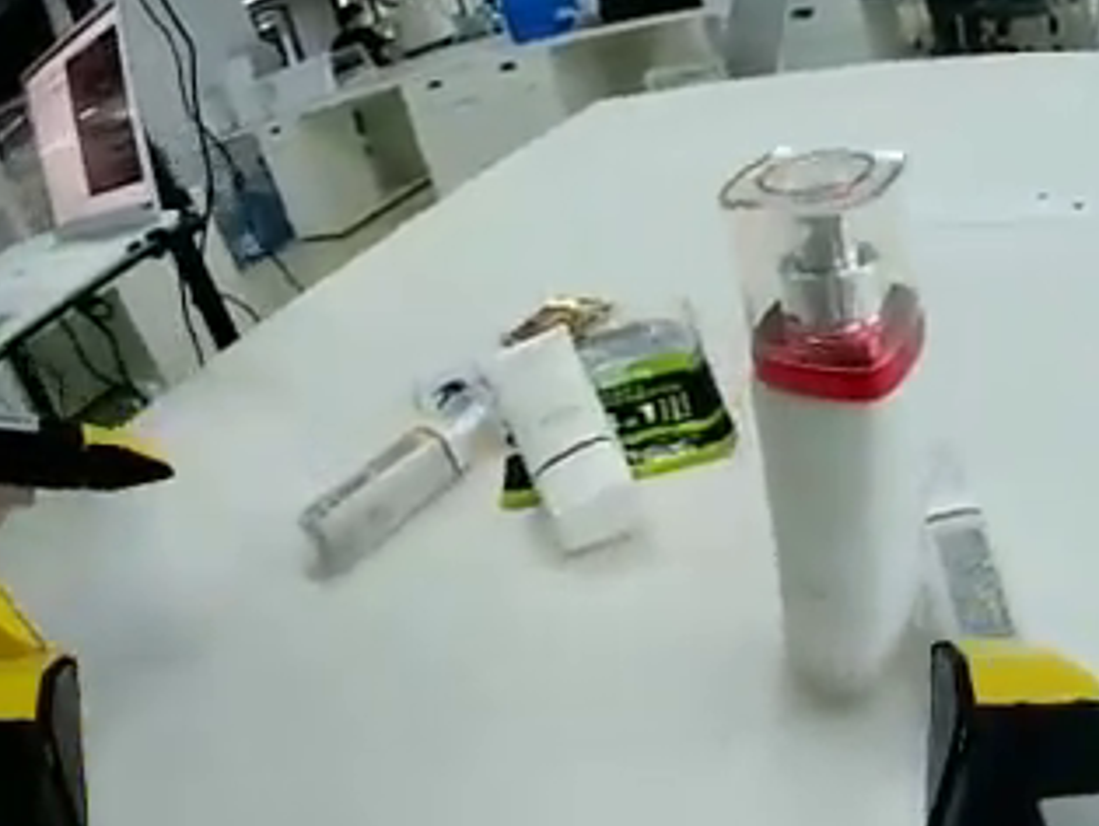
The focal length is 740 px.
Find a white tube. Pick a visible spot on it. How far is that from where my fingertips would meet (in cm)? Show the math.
Where the fingertips would meet: pixel (562, 636), depth ~ 12.8 cm
White tube: pixel (554, 442), depth ~ 33.7 cm
Ahead = object depth - fingertip depth = 33.7 - 12.8 = 20.9 cm
Right of the fingertips ~ 1.3 cm
Down from the fingertips ~ -0.5 cm
Straight-line distance = sqrt(ahead**2 + right**2 + down**2) = sqrt(20.9**2 + 1.3**2 + (-0.5)**2) = 20.9 cm
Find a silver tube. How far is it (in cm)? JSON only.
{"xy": [393, 484], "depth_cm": 36.5}
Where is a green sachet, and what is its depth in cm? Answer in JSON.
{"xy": [659, 411], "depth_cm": 37.8}
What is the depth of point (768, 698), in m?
0.21
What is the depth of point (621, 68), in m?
2.92
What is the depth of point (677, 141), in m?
0.84
